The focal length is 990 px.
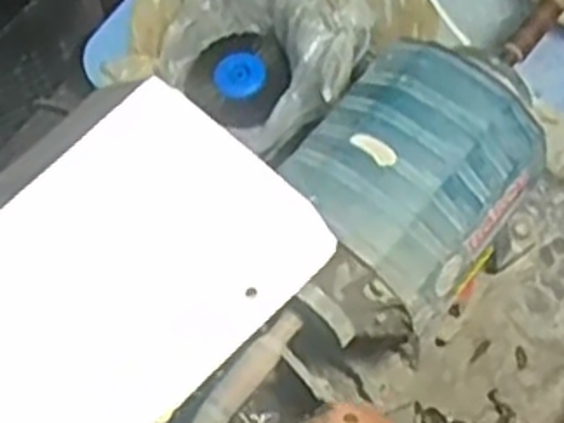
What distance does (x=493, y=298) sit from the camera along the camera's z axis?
73.3 centimetres

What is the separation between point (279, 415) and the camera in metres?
0.699

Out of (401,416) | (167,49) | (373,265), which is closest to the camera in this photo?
(373,265)

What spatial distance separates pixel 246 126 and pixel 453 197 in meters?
0.219

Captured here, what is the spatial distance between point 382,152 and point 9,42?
1.157 feet

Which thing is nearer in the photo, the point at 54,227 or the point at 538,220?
the point at 54,227

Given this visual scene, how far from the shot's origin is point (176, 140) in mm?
428

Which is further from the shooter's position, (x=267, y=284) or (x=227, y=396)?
(x=227, y=396)

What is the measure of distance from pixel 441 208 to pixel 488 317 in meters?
0.180

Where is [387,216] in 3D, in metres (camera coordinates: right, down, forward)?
(0.061, 0.003, 0.573)

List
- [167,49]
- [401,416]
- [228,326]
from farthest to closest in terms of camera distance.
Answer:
[167,49] → [401,416] → [228,326]

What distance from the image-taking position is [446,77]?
60.0 centimetres

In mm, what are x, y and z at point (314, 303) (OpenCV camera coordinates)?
(19, 55, 590)

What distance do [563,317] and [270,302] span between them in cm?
38.6

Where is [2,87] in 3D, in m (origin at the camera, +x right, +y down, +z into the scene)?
(-0.221, -0.098, 0.791)

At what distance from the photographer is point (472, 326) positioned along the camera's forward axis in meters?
0.725

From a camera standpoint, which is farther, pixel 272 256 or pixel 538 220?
pixel 538 220

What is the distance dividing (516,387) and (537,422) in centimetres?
2.8

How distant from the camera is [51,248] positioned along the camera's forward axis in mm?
417

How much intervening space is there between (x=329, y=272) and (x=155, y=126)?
0.606 feet

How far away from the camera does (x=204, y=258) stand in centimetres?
41.5

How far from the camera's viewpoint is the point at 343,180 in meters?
0.581

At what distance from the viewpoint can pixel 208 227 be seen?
41.8cm
